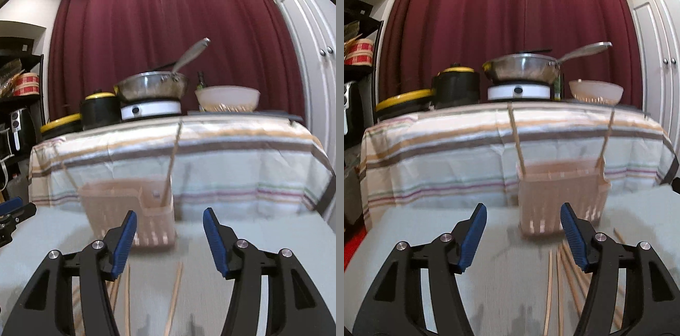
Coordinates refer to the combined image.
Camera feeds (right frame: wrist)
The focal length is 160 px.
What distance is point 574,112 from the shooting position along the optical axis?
453mm

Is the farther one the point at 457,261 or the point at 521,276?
the point at 521,276

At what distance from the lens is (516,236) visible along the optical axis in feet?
1.01

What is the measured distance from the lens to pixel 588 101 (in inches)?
19.84

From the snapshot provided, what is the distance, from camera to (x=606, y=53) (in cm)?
72.0

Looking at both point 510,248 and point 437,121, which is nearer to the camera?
point 510,248

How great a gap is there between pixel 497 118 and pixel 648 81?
110.2cm

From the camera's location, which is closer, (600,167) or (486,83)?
(600,167)

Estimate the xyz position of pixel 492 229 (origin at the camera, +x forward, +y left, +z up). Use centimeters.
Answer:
(32.8, 4.4, -13.4)

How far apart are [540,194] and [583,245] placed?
181 millimetres

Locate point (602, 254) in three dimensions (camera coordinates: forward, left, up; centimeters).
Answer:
(5.8, -4.1, -4.1)

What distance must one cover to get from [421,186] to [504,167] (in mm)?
299

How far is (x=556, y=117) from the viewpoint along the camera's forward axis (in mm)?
433

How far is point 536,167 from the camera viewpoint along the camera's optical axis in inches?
11.63

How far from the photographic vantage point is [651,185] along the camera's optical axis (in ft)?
1.48

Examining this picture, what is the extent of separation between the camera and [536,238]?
0.964ft

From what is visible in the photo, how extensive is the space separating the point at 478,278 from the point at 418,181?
1.292 feet
